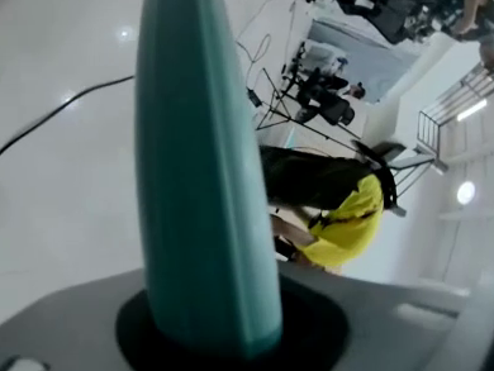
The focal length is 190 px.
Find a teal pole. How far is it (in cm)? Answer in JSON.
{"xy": [213, 285], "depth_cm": 5.5}
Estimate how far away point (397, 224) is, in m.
2.745
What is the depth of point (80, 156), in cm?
42.5
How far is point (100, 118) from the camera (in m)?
0.435
